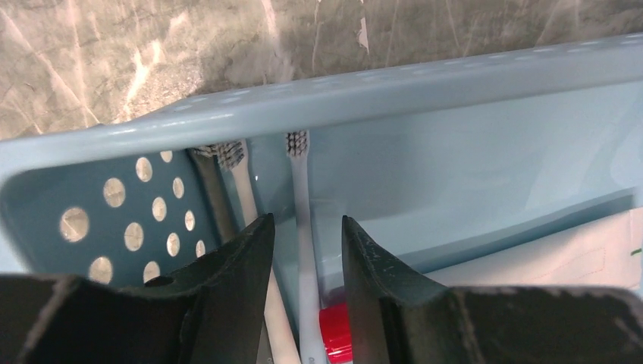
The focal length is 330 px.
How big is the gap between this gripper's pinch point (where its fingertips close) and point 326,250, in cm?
2.3

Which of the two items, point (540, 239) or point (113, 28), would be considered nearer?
point (113, 28)

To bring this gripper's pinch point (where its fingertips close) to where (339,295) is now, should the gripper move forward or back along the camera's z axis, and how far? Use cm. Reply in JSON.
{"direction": "forward", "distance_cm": 2.4}

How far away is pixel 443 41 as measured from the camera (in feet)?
0.411

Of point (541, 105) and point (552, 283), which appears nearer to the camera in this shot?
point (541, 105)

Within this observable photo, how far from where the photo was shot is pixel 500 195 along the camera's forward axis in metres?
0.153

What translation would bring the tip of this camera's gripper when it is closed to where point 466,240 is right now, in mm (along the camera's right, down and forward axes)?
(79, 11, 14)

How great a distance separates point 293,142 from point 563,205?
0.437 feet

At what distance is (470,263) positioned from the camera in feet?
0.543

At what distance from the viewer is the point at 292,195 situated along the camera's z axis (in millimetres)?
149

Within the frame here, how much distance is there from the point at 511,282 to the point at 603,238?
0.044 meters

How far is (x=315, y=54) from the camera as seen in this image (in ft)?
0.414

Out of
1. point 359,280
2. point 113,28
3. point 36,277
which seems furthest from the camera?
point 113,28

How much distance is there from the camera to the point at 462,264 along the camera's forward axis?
0.545 feet

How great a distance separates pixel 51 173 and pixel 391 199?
123 mm

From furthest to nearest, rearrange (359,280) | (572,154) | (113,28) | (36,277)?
(572,154) > (113,28) > (359,280) > (36,277)

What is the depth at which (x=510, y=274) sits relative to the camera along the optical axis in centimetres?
16.1

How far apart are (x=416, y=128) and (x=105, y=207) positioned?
0.373ft

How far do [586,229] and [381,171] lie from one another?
100 mm

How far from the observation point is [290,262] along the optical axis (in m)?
0.164

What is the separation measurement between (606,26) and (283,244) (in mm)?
160

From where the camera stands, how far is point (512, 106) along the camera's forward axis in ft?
0.442

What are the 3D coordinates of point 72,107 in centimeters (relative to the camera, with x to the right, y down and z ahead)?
(-10.1, -3.1, 13.2)

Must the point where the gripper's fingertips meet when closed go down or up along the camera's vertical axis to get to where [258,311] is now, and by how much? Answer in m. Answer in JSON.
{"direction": "down", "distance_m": 0.026}

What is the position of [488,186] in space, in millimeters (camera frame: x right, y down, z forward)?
(78, 1, 151)

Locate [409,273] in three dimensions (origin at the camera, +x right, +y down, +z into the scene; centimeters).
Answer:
(2.3, 2.3, 8.4)

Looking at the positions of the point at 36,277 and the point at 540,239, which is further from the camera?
the point at 540,239
